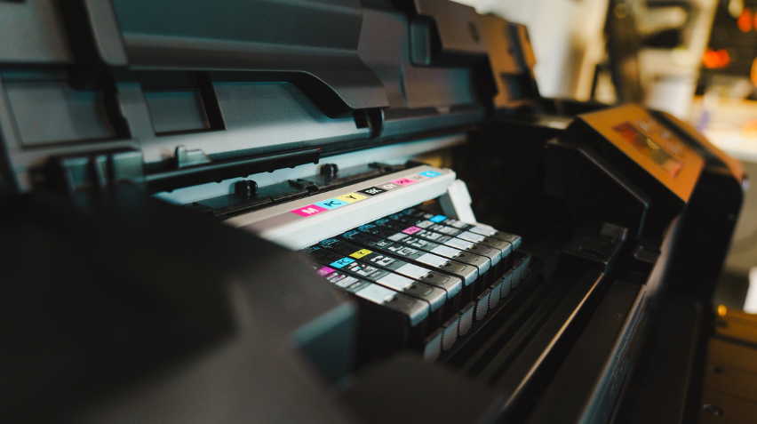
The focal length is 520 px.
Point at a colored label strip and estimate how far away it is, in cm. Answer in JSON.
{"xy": [364, 194], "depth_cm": 26.1}
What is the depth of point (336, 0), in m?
0.284
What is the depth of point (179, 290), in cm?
13.8
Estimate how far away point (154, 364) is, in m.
0.135
